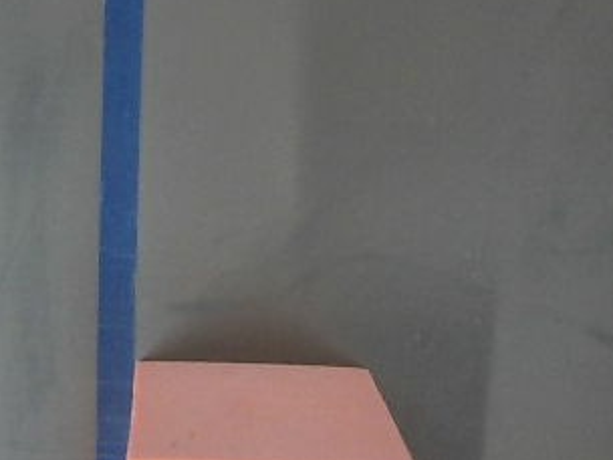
15 cm: is point (299, 220) farther than that from the camera? (yes/no)
Answer: Yes
how far point (442, 374) from point (585, 335)
In cm, please. Round it. Reply in plain English.
Answer: About 4 cm, straight-line.
What distance separates point (448, 402) from the camera, in cm? Round it. Reply in plain English.
Answer: The depth is 26 cm.
Say the depth of point (585, 335). In cm, please. Round it. Reply in plain English.
Answer: About 26 cm.
